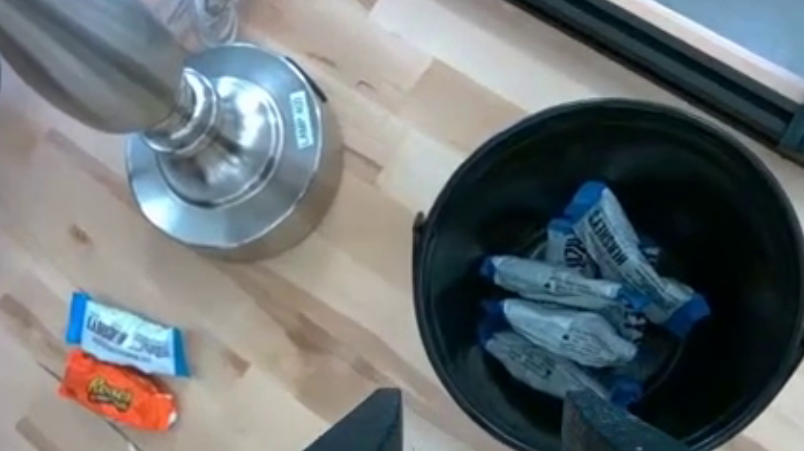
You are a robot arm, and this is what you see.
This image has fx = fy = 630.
Q: Measure the width of the orange candy from the image. (Unit: cm) Answer in JSON.
A: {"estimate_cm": 3}
Q: What's the camera's distance to the orange candy, in cm? Answer in JSON.
A: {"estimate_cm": 38}
